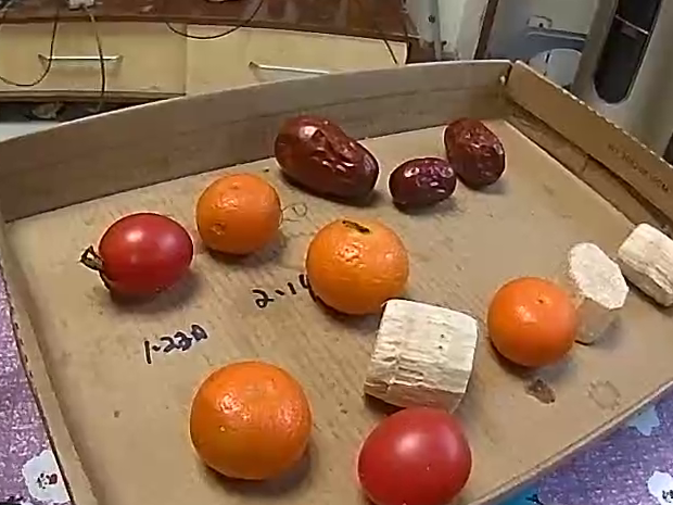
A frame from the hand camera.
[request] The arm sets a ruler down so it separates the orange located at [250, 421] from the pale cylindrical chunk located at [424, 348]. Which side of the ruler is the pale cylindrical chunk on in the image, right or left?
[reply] right
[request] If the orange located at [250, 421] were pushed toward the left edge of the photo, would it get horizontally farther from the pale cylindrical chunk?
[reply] yes
